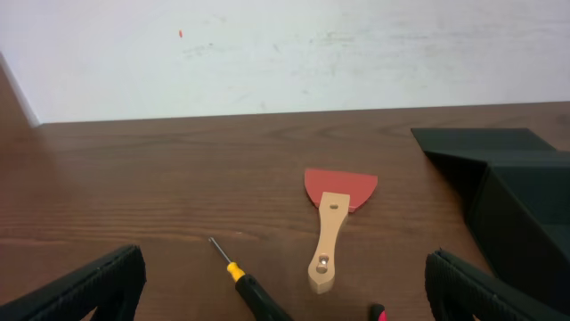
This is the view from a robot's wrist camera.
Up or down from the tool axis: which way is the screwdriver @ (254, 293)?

down

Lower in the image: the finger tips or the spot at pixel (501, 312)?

the spot at pixel (501, 312)

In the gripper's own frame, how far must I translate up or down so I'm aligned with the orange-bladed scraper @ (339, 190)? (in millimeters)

120 down

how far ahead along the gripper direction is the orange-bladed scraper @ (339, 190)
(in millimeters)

240

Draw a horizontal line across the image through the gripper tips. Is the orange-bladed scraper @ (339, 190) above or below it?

above

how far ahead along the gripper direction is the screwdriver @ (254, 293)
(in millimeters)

102

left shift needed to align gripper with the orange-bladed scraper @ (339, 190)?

no

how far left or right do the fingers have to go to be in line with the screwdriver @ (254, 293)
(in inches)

1.1 left

